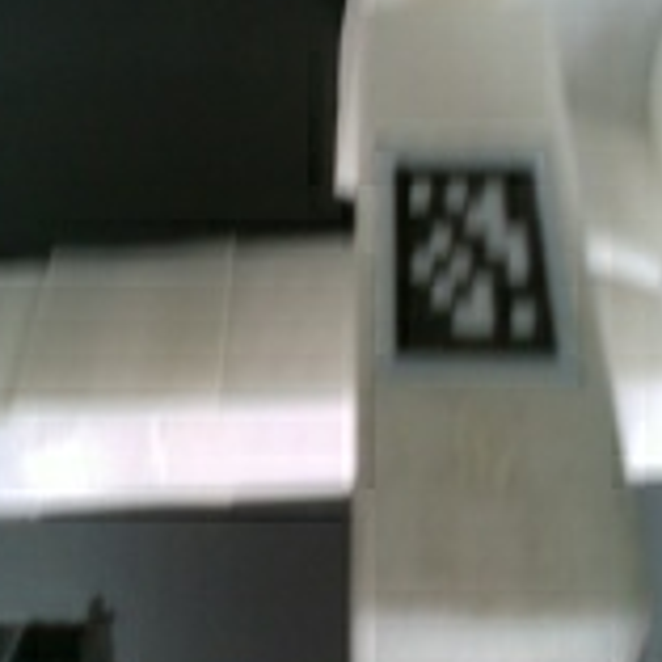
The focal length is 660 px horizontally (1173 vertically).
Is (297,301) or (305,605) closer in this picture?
(297,301)

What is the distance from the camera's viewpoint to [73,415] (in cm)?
16.6

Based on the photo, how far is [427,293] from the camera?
0.287 ft

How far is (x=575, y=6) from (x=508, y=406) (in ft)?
0.285

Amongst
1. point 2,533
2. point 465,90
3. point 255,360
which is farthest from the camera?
point 2,533

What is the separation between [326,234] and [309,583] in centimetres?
9.8

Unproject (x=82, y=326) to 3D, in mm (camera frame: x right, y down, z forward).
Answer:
(-65, -1, 175)

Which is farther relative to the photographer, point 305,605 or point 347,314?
point 305,605

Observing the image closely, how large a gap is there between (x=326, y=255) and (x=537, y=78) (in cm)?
8.2

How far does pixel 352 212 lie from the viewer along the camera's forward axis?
0.573 ft

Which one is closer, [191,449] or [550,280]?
[550,280]

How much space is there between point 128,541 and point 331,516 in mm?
72

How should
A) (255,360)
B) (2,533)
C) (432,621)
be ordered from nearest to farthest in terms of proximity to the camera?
1. (432,621)
2. (255,360)
3. (2,533)

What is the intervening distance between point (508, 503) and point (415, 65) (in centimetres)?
4.6

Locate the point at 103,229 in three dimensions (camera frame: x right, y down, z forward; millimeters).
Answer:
(-61, -15, 180)

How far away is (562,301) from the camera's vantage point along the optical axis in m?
0.087

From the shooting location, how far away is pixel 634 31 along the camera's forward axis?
149 mm

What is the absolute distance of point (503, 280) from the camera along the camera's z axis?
3.47 inches

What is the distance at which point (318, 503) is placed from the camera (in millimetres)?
228

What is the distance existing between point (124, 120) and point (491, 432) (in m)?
0.117

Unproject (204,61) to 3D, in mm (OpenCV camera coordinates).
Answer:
(-30, -36, 158)

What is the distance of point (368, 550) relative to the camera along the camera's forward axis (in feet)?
0.243

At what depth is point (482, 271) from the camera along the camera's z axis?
0.291 ft
